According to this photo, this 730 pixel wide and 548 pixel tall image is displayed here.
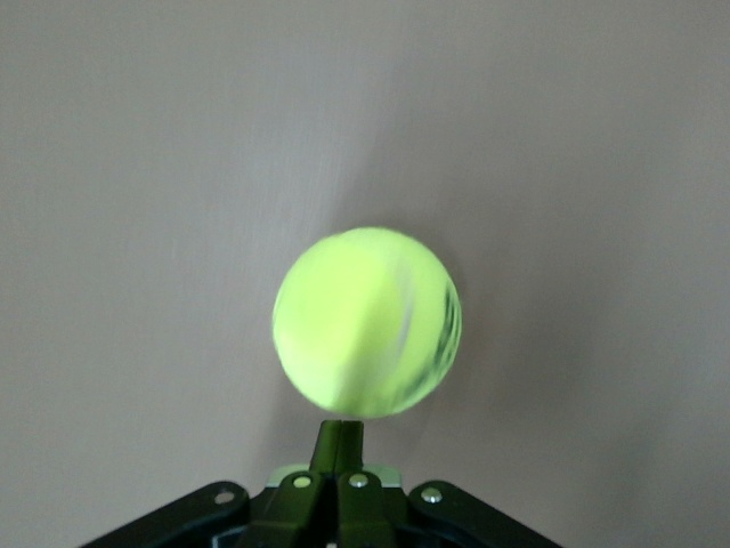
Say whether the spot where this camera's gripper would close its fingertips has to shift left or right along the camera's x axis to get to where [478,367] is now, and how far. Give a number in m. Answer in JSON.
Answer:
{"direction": "right", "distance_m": 0.055}

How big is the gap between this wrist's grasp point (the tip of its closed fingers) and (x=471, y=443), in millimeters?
56

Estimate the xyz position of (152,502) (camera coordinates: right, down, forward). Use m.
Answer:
(-0.093, 0.096, 0.187)

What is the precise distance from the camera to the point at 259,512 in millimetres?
111

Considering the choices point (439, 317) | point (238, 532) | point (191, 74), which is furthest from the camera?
point (191, 74)

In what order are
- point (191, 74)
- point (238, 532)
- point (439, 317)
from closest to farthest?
1. point (238, 532)
2. point (439, 317)
3. point (191, 74)

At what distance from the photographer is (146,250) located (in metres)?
0.177

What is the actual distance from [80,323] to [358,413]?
4.81 inches

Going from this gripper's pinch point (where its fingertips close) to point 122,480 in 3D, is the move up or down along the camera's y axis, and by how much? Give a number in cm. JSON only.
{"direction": "down", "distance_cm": 2.3}

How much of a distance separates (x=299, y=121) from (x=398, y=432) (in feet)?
0.429

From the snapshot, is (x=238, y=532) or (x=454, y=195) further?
(x=454, y=195)

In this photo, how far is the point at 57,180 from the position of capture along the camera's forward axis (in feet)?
0.576

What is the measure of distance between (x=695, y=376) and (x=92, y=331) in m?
0.247

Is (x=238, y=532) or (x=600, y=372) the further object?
(x=600, y=372)

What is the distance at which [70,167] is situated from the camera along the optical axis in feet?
0.573

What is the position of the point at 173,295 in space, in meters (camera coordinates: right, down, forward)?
(-0.079, 0.007, 0.179)

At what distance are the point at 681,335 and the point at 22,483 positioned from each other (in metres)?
0.281

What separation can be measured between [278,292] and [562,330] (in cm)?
11.3

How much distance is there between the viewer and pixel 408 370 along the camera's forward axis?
14.9 cm

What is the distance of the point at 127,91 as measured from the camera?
17.2cm

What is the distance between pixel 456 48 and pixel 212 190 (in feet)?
0.358

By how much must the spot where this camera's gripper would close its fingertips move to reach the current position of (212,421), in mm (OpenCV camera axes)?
(-55, -3, 19)

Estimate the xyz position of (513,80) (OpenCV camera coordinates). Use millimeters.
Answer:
(56, -76, 168)

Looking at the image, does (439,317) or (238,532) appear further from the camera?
(439,317)

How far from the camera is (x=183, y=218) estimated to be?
0.577 ft

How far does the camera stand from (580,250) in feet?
0.570

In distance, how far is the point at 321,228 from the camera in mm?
175
